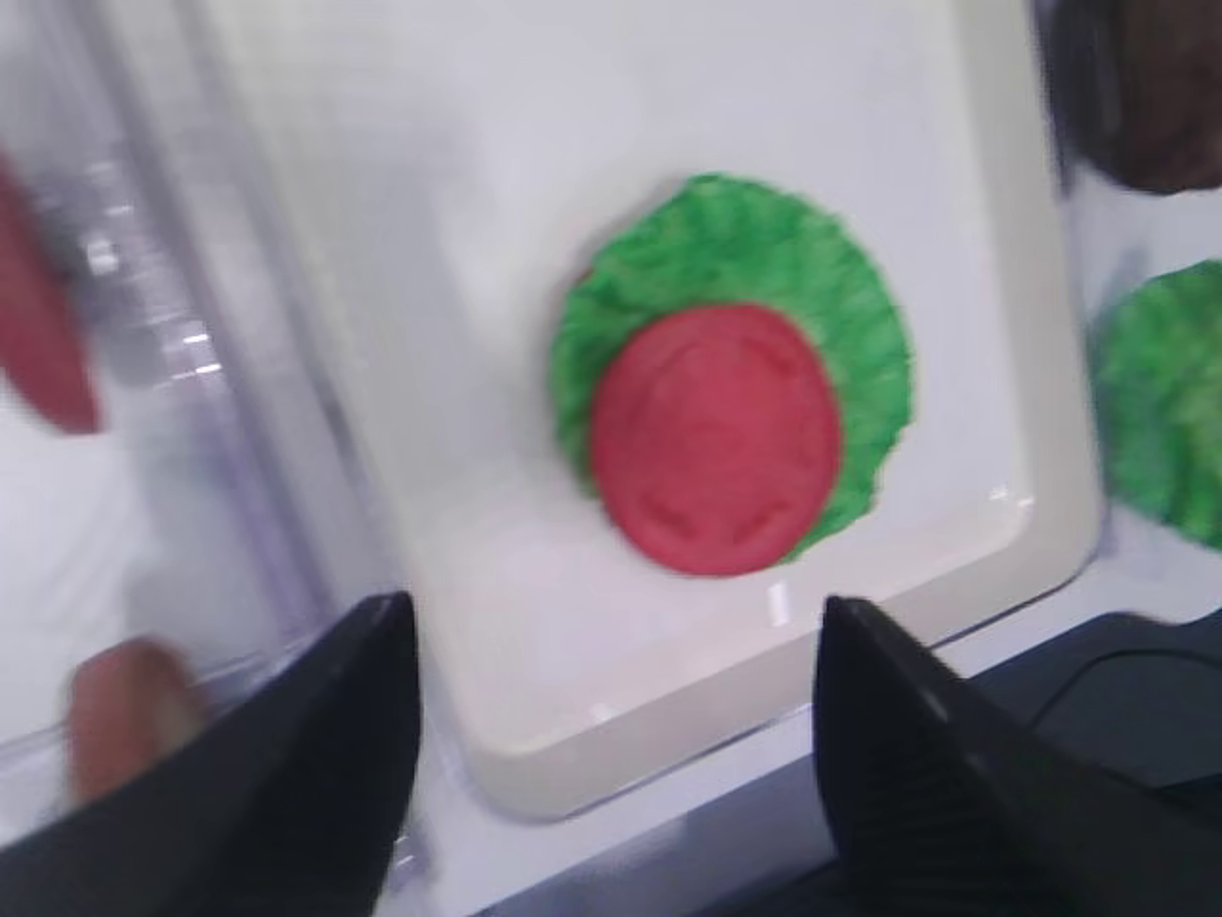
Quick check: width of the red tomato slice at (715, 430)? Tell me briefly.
To grasp the red tomato slice at (715, 430), the gripper must open about 7.1 cm.

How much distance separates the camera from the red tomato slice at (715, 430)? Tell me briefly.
The red tomato slice at (715, 430) sits 25.0 cm from the camera.

